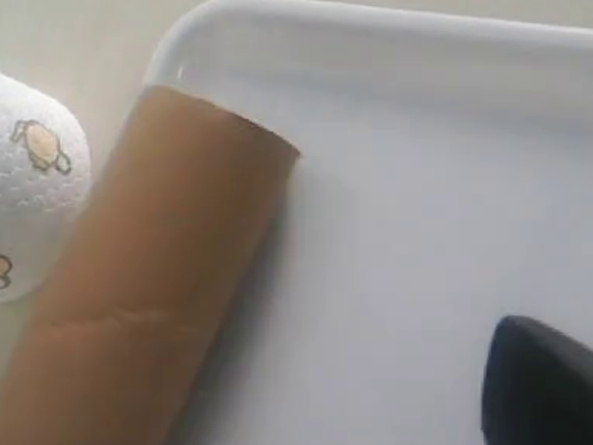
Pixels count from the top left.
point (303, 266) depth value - 0.223 metres
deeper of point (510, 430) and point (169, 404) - point (169, 404)
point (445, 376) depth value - 0.200 metres
